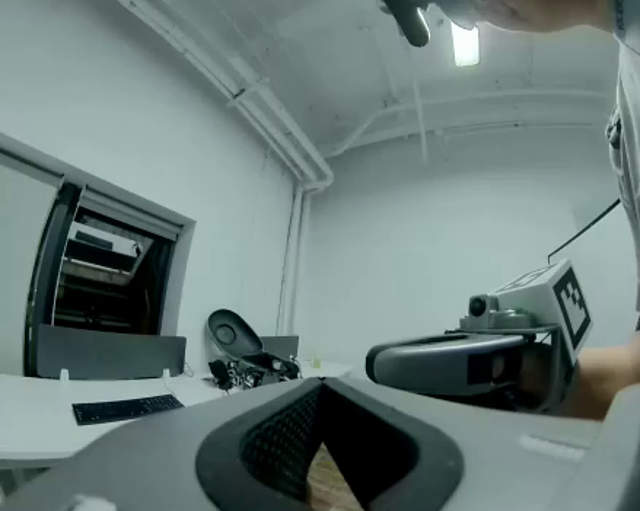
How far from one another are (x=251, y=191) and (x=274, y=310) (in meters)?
1.18

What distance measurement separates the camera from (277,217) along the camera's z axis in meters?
2.30

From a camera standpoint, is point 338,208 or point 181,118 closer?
point 181,118

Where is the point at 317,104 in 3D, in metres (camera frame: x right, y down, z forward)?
(-0.038, -1.833, 2.390)

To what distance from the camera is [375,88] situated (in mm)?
2129

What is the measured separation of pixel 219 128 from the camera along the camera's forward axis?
1.65 metres

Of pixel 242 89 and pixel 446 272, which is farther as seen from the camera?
pixel 446 272

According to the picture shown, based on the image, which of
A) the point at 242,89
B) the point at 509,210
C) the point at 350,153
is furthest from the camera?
the point at 350,153

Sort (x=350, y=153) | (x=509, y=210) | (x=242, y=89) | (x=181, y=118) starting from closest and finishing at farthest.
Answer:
(x=181, y=118)
(x=242, y=89)
(x=509, y=210)
(x=350, y=153)

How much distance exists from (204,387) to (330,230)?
2014 mm

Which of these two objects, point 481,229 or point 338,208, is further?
point 338,208

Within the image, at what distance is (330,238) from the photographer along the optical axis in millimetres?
2550

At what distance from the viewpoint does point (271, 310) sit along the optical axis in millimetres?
2109

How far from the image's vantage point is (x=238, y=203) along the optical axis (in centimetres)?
181.3

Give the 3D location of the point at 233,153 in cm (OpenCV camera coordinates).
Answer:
(-75.1, -90.3, 178.7)

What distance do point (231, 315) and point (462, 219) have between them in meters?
2.30

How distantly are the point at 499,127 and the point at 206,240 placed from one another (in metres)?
3.19

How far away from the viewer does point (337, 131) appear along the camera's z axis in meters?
2.67

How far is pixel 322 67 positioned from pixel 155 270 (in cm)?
249.3

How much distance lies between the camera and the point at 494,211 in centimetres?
184.2

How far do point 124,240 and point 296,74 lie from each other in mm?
2294

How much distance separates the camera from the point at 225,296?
1611 millimetres

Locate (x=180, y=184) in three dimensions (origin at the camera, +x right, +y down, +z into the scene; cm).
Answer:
(-94.4, -49.4, 132.5)
